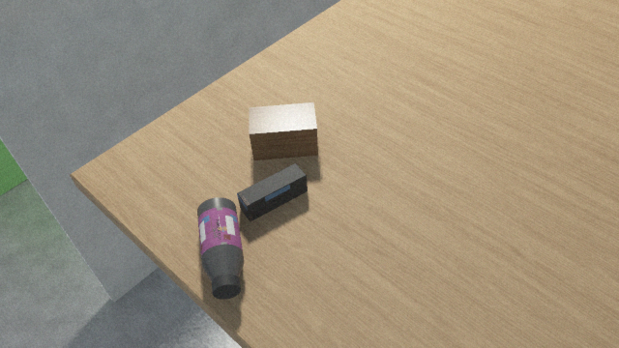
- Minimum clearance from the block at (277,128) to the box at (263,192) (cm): 4.0 centimetres
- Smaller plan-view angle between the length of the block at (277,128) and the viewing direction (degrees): 88°
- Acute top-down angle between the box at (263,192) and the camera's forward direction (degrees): 59°
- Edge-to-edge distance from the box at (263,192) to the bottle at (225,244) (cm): 0.8 centimetres
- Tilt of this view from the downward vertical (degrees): 41°
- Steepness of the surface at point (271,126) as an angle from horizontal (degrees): 0°
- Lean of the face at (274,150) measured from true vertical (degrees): 0°
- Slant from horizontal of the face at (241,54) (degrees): 90°
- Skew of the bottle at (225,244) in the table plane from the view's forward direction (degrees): 9°
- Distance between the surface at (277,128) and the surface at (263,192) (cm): 9.5 centimetres
